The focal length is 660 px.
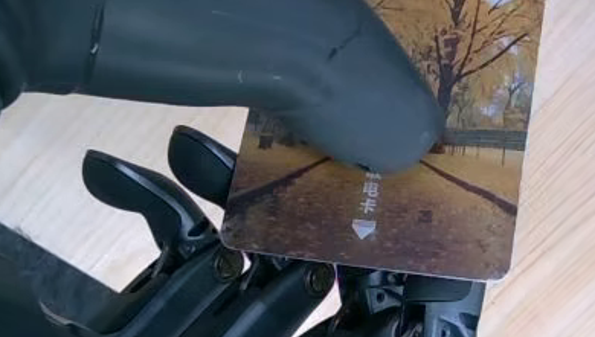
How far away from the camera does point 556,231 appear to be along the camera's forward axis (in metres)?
0.323

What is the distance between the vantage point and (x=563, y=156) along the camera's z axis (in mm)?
309

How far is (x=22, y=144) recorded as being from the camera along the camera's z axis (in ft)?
1.013

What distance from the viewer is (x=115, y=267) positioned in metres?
0.332

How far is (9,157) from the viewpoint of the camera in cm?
31.1

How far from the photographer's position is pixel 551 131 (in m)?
0.305
